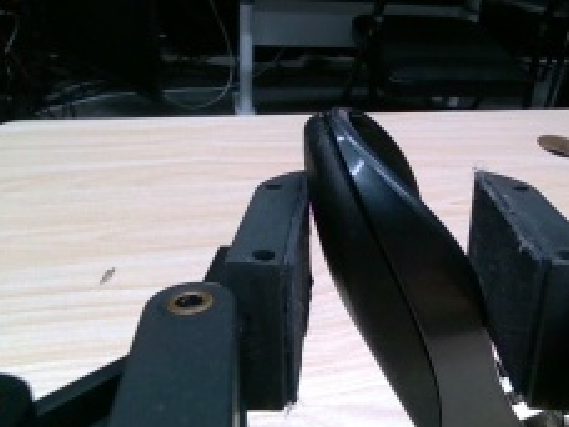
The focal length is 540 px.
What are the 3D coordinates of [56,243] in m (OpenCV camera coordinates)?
(-0.155, 0.021, 0.395)

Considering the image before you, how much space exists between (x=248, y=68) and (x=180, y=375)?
174.8 cm

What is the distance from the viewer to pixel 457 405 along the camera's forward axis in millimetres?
97

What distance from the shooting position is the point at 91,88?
6.378 ft

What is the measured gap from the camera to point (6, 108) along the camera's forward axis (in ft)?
5.07

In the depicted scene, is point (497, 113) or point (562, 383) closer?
point (562, 383)

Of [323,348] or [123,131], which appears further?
[123,131]

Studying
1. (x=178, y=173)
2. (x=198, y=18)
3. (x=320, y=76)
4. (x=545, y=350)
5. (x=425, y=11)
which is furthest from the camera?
(x=320, y=76)

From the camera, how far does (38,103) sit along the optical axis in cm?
179.4

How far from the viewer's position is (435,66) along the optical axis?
1261 millimetres

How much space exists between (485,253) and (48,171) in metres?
0.43

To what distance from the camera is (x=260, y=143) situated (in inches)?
20.34

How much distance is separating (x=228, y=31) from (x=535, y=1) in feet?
3.52

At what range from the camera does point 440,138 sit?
542 millimetres

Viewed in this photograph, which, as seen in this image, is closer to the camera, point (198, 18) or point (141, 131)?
point (141, 131)

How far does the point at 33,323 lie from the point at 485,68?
47.43 inches

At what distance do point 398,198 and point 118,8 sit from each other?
1722mm

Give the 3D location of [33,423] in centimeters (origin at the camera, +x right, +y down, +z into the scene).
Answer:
(-2.8, 2.3, 6.4)

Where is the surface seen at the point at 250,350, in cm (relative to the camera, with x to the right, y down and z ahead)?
(-0.5, 2.1, 8.3)

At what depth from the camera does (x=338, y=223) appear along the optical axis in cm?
9.1

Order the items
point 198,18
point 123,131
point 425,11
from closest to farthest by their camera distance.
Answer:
point 123,131, point 425,11, point 198,18

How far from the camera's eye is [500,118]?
0.59 metres
